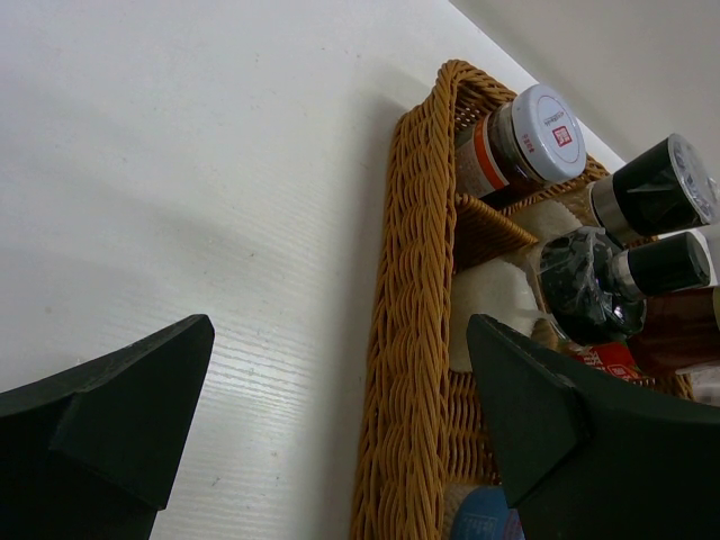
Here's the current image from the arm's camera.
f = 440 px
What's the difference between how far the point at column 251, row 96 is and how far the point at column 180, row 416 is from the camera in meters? 0.145 metres
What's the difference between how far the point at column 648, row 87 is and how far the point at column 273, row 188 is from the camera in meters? 0.286 metres
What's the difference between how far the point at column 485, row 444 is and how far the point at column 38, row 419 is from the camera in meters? 0.212 metres
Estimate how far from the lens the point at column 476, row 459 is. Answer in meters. 0.274 metres
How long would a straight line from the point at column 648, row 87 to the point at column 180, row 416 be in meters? 0.657 metres
